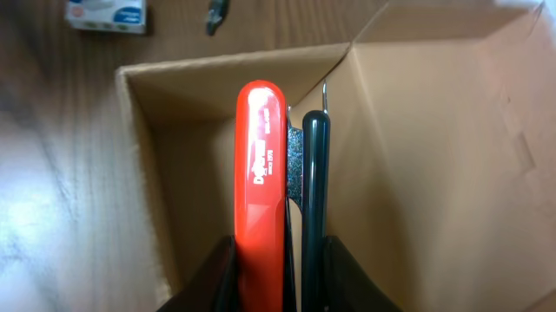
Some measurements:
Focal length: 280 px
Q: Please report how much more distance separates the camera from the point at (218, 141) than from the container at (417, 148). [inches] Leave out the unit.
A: 2.6
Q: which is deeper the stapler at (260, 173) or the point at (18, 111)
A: point at (18, 111)
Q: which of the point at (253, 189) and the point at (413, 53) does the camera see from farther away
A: point at (413, 53)
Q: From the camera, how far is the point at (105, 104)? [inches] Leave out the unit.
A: 8.8
